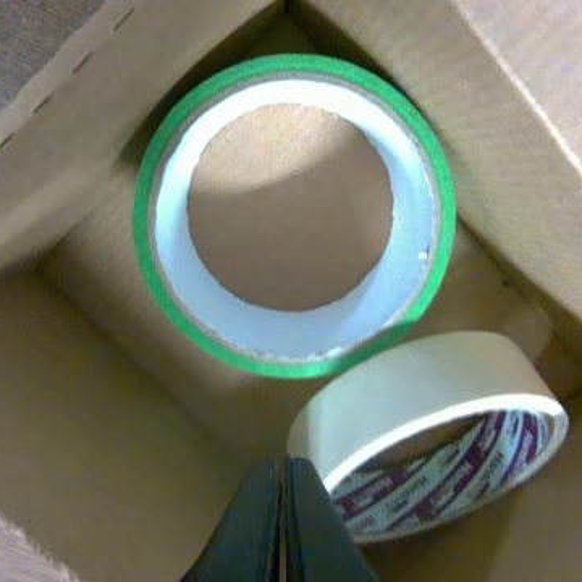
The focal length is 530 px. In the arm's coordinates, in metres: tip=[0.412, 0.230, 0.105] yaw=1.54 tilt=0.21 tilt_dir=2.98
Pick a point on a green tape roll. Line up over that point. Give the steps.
Green tape roll: at (280, 345)
Going straight down, the gripper lands at: (278, 341)
Error right in the picture ≈ 0.000 m
Error up in the picture ≈ -0.002 m
Picture right, in the arm's axes = (cos(yaw), sin(yaw)) = (cos(1.54), sin(1.54)) = (0.031, 1.000)
Picture up, in the arm's axes = (-sin(yaw), cos(yaw)) = (-1.000, 0.031)
Move = error right × picture right + error up × picture up = 0.000 × (0.031, 1.000) + (-0.002) × (-1.000, 0.031) = (0.002, 0.000) m
New position = tip + move = (0.412, 0.230) + (0.002, 0.000) = (0.414, 0.230) m
Distance to move = √(0.002² + 0.000²) = 0.002 m
Lined up before moving (within 0.02 m)? 0.002 < 0.02, so yes
